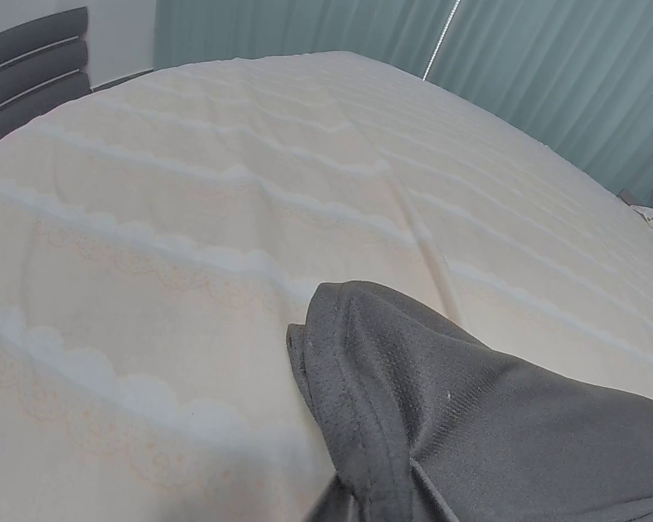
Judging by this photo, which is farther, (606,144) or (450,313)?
(606,144)

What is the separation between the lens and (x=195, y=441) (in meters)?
0.085

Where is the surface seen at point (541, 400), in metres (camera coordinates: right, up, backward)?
(0.111, -0.070, -0.112)

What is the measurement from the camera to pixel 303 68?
1.863 ft

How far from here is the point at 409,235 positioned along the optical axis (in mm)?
201

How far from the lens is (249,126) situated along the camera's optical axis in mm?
277

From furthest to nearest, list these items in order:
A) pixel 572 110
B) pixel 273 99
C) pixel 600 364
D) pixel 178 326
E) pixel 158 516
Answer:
pixel 572 110 → pixel 273 99 → pixel 600 364 → pixel 178 326 → pixel 158 516

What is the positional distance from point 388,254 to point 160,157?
0.624ft

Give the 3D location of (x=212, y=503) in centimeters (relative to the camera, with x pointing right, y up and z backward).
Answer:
(-4.1, -7.5, -7.1)

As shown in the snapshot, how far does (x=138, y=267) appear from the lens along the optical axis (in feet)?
0.451

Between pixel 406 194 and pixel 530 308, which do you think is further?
pixel 406 194

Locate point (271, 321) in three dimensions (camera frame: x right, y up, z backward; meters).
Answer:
(-0.025, -0.027, -0.128)

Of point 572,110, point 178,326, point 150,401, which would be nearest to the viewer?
point 150,401

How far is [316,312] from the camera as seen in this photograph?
120 millimetres

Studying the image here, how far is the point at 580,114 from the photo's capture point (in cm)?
105.0

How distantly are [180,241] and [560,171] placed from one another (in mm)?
930

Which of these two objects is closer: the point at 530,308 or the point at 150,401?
the point at 150,401

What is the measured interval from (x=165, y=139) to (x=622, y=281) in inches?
22.37

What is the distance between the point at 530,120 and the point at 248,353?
5.486ft

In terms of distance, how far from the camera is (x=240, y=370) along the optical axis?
10.9 centimetres

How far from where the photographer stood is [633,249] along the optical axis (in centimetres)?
42.5

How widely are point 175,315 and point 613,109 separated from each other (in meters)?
1.871

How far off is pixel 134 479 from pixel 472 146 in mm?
555
